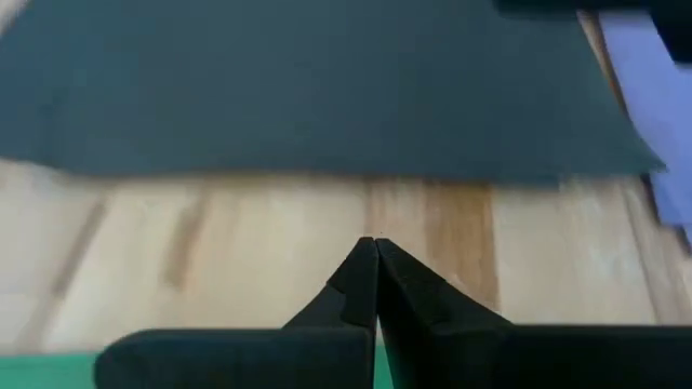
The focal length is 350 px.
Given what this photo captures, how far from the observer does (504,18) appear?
235 millimetres

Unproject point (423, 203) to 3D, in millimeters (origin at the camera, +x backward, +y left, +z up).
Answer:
(-171, -38, -3)

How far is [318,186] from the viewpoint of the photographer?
0.562 feet

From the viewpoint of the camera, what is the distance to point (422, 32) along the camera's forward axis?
0.223 meters

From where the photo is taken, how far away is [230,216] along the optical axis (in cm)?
16.1

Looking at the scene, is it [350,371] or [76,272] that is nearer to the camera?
[350,371]

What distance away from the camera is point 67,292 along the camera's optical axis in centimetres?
14.1

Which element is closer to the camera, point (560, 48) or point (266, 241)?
point (266, 241)

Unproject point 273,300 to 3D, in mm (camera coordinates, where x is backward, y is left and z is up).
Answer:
(-146, 30, -43)

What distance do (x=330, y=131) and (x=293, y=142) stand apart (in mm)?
20

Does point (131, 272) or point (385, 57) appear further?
point (385, 57)

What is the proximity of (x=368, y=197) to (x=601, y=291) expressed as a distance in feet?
0.374

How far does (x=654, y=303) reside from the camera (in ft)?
0.516

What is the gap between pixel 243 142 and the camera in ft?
0.580

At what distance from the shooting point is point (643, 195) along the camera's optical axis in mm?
182

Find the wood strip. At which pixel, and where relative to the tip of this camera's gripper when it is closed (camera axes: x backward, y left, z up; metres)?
(323, 226), offset (-0.053, 0.020, 0.005)

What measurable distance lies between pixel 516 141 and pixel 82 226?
0.216m
